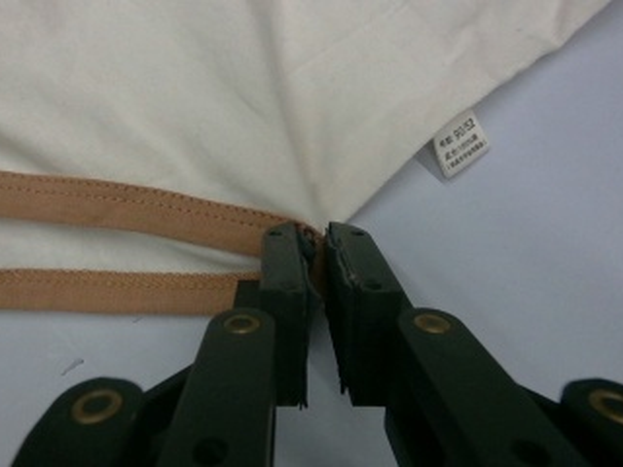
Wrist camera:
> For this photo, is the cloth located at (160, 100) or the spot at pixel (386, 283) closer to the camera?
the spot at pixel (386, 283)
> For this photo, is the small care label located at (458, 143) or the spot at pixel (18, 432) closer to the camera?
the spot at pixel (18, 432)
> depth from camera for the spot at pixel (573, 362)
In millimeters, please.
161 mm
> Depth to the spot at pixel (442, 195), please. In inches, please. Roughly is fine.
6 in
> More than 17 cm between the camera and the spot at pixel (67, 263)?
no
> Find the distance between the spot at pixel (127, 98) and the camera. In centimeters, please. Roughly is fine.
13 cm
